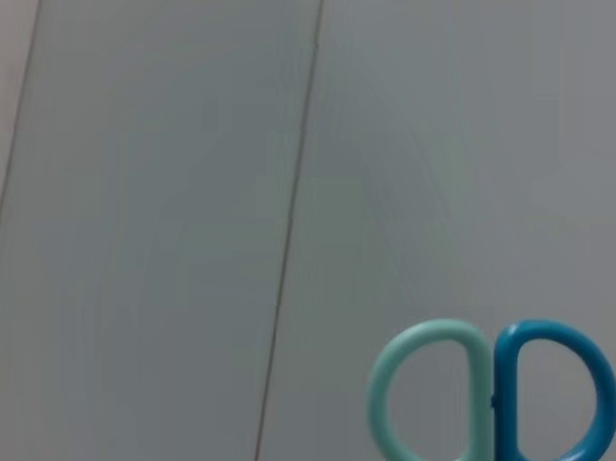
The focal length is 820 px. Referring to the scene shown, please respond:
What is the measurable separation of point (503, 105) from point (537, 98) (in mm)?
20

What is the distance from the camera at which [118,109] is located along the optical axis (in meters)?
0.701

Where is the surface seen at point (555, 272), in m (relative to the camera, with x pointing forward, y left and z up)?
(0.438, -0.129, -0.022)

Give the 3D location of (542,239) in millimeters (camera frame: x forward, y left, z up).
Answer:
(445, -125, -5)

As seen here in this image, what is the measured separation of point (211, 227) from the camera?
605mm

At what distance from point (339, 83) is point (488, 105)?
0.113 metres

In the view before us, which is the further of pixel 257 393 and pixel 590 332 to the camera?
pixel 257 393

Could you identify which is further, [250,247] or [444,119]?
[250,247]

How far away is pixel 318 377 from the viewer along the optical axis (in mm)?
521

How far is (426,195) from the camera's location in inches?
19.45

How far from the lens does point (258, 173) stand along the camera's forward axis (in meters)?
0.583

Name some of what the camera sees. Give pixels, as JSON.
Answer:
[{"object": "scissors", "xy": [496, 415]}]

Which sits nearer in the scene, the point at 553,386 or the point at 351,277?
the point at 553,386

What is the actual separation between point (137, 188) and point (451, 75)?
28.7 centimetres

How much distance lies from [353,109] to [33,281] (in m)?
0.359

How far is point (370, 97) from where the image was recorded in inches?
20.94

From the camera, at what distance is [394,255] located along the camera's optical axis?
50.1cm

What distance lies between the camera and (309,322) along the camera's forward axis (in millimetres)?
533
